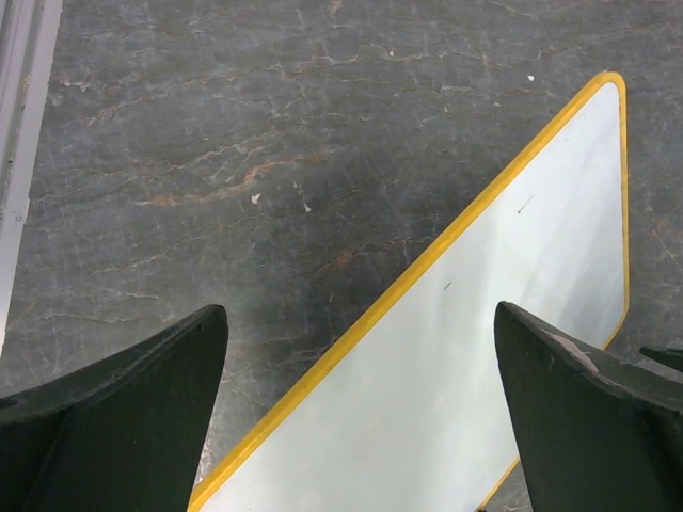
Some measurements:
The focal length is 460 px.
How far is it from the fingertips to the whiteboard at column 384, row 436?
13.9cm
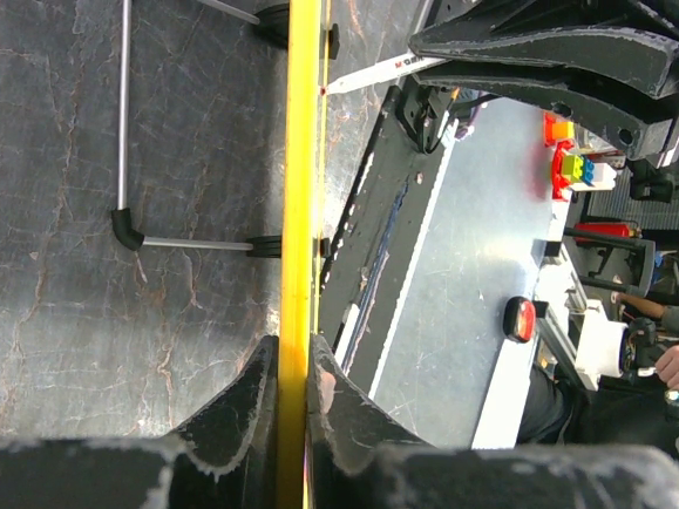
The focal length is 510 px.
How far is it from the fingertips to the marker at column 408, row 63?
18.6cm
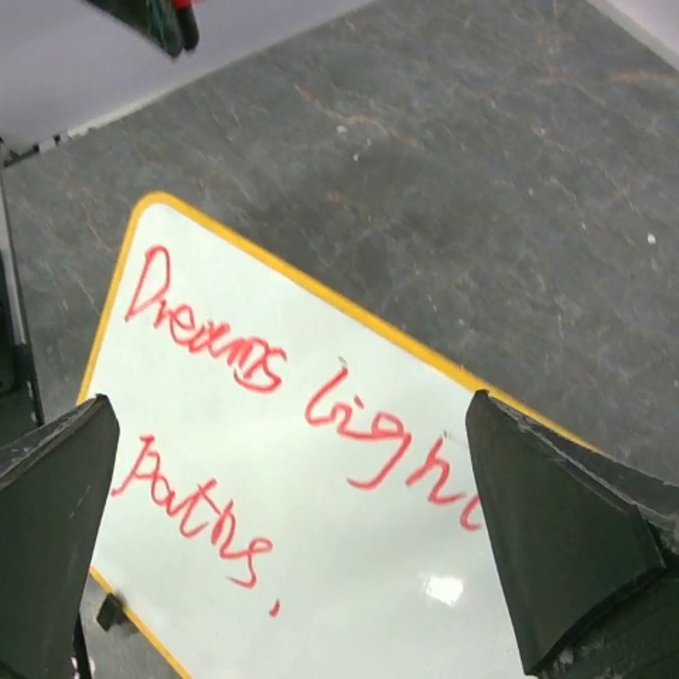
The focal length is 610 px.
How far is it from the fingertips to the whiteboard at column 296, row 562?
21.7cm
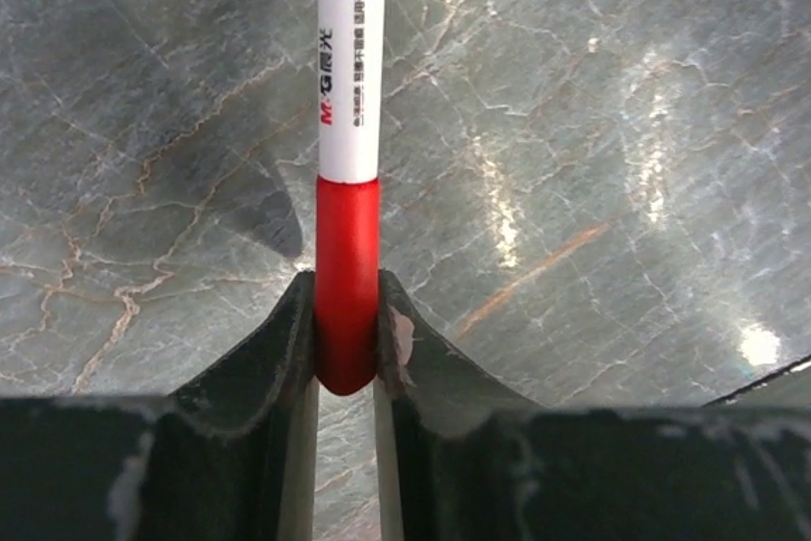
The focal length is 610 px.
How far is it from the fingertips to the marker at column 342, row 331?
3.2cm
